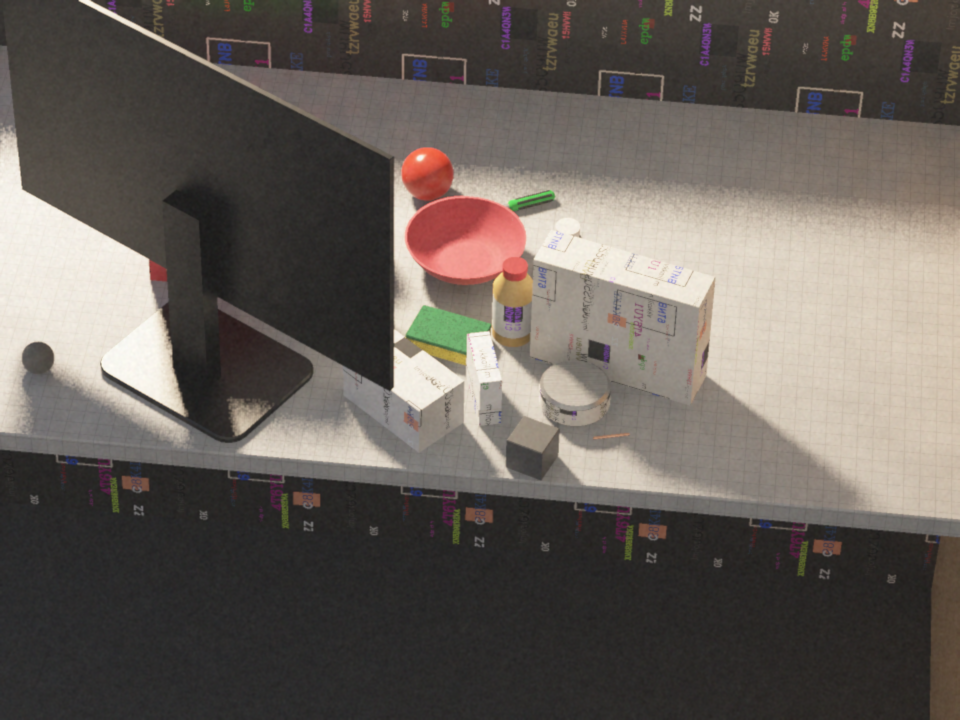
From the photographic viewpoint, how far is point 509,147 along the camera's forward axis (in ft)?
14.18

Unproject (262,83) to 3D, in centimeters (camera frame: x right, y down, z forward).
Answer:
(-28.8, -36.6, 440.6)

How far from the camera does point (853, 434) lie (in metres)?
3.96

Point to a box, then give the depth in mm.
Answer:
[622, 316], 3935 mm

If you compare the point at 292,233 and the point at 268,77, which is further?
the point at 268,77

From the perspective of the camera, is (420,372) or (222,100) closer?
(222,100)

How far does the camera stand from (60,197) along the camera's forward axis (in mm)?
3993

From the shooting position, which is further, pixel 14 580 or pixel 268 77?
pixel 14 580

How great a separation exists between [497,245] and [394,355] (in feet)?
0.98

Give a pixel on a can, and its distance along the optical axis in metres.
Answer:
[574, 393], 3.952 metres

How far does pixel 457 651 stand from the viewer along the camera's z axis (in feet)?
16.05

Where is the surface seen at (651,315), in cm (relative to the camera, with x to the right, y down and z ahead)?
(20.2, -5.2, 391.5)

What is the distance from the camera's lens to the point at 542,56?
4365 millimetres

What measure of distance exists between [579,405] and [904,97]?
719 mm

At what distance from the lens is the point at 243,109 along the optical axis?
3.67m

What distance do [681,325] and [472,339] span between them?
25.2 cm

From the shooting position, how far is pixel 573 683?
15.915 ft

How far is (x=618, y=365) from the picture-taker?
3.99 m

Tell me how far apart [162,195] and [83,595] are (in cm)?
124.4
